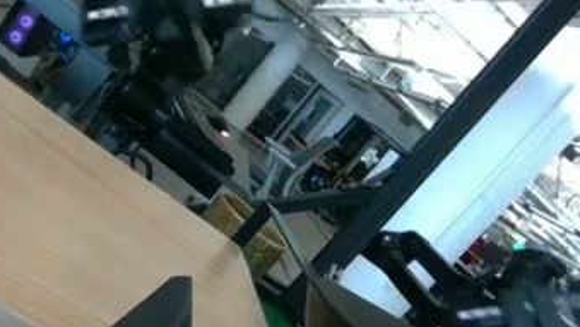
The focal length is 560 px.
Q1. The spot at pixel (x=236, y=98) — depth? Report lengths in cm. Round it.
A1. 383 cm from the camera.

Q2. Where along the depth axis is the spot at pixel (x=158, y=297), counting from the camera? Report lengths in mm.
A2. About 90 mm from the camera.

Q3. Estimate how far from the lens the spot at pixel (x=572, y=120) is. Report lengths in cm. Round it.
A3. That's 400 cm.

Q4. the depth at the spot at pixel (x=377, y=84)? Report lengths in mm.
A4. About 4412 mm.

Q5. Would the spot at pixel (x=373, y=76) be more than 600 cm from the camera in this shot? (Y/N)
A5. N.

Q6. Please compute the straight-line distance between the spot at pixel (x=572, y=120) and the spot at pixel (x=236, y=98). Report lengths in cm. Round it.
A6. Approximately 222 cm.

